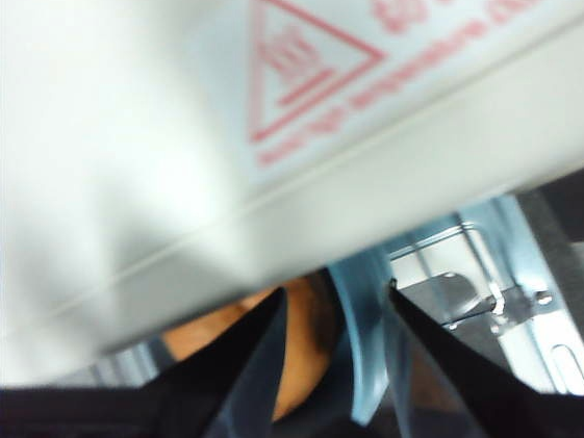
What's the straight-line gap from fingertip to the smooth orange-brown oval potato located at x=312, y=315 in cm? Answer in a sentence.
The gap from the gripper tips to the smooth orange-brown oval potato located at x=312, y=315 is around 1.6 cm.
